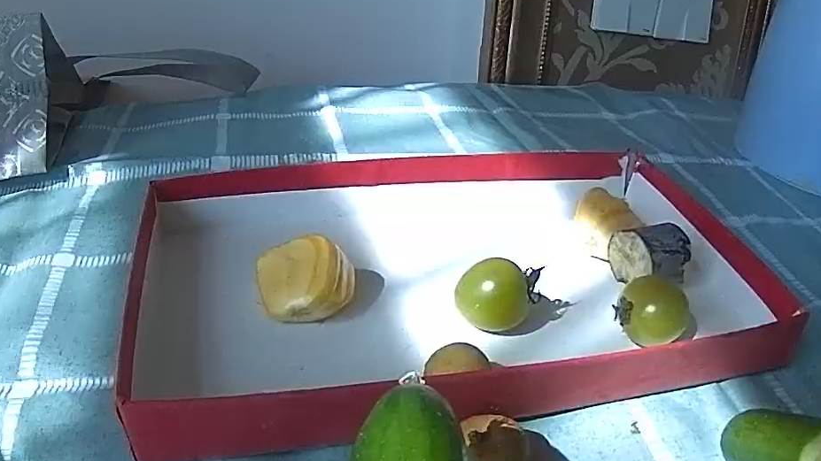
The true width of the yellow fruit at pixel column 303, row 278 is 0.045 metres.
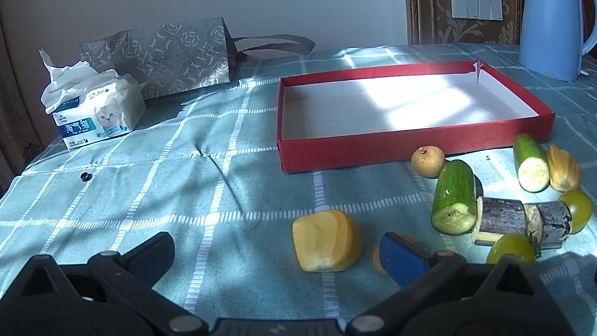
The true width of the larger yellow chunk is 0.043 metres.
